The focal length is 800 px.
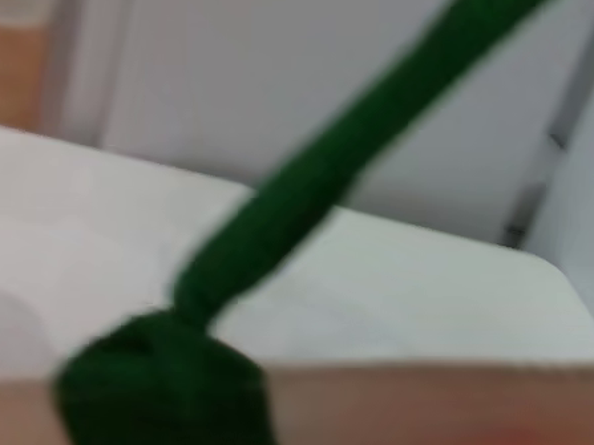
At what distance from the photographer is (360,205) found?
0.73 m

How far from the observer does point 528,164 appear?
733 mm

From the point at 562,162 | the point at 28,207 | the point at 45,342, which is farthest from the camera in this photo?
the point at 562,162

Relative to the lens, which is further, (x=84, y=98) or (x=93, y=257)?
(x=84, y=98)

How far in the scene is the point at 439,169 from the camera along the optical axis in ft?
2.37

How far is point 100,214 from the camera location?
0.57 meters

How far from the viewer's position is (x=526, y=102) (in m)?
0.70

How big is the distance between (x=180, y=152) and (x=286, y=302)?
0.21m

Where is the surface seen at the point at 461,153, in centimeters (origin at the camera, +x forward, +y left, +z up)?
(71.8, -14.8, 6.2)

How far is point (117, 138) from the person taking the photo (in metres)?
0.67

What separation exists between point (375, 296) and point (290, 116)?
0.19 meters

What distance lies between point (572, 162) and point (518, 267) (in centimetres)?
11.4

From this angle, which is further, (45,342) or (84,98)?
(84,98)

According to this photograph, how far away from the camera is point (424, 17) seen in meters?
0.65

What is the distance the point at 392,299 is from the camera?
57.7cm

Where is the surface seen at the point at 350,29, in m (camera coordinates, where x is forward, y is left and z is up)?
(0.650, -0.043, 0.157)

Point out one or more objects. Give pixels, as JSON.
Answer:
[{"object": "green handle", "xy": [403, 105]}]

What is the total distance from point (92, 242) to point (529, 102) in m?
0.40
